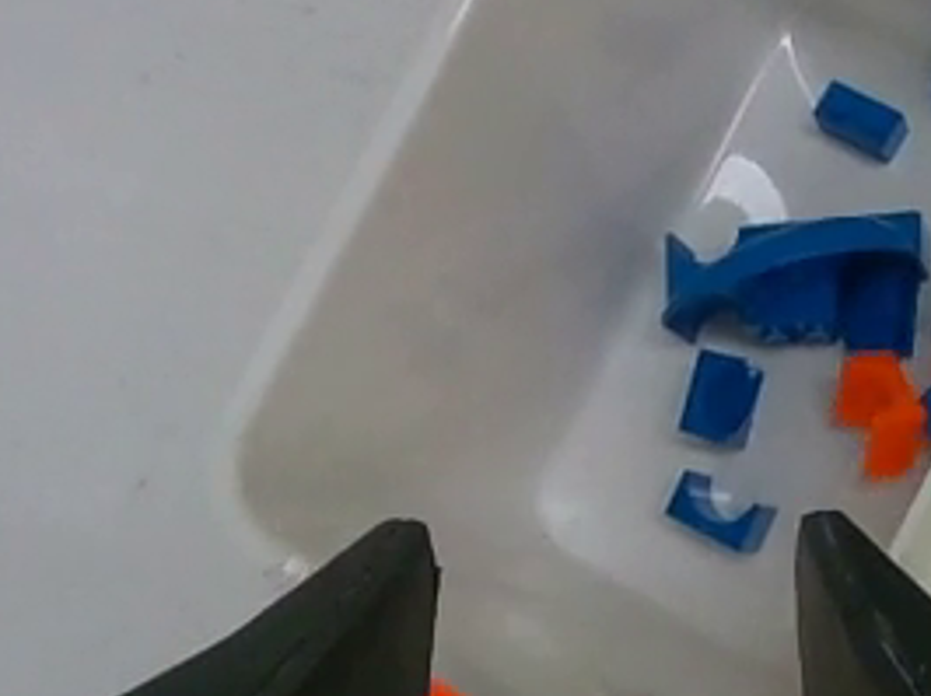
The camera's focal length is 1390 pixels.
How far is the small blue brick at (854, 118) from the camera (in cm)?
25.0
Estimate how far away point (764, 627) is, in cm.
25.9
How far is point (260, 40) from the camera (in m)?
0.311
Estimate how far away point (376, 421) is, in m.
0.219
